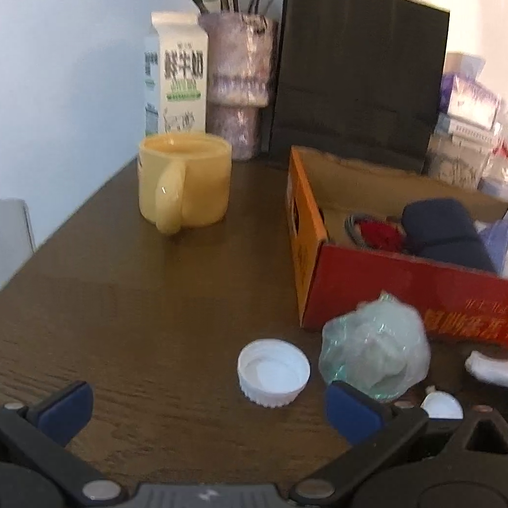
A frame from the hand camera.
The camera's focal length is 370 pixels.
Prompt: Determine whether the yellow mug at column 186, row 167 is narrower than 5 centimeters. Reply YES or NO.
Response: NO

